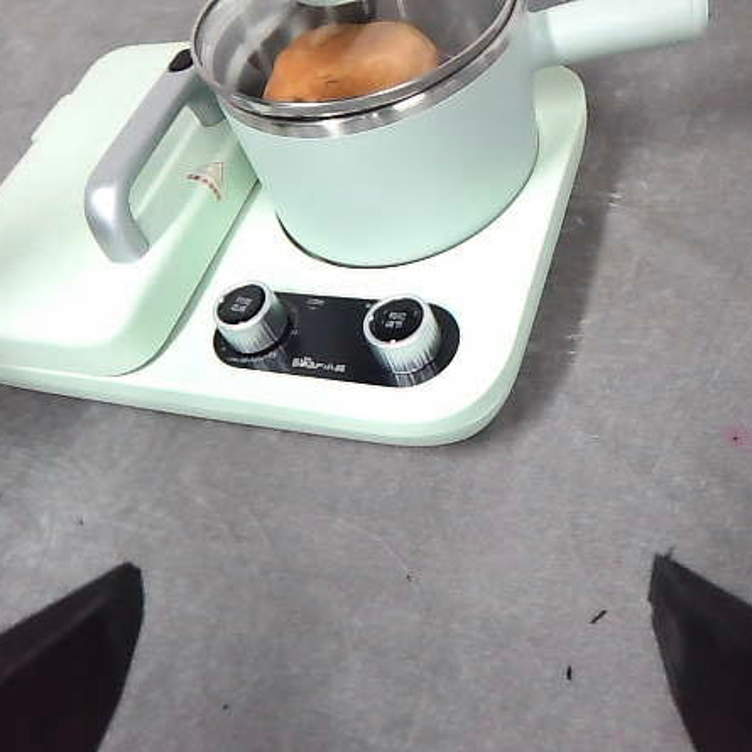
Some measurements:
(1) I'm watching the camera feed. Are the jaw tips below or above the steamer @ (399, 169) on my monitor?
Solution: Below.
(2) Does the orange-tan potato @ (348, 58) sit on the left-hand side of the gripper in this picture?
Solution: Yep.
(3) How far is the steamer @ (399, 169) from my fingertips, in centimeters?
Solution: 26.1 cm.
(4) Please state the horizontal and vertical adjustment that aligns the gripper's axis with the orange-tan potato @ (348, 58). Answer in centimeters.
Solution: 2.2 cm left, then 9.3 cm up.
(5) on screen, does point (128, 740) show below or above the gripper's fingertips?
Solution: Below.
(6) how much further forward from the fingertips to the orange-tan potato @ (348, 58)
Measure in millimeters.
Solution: 287 mm.
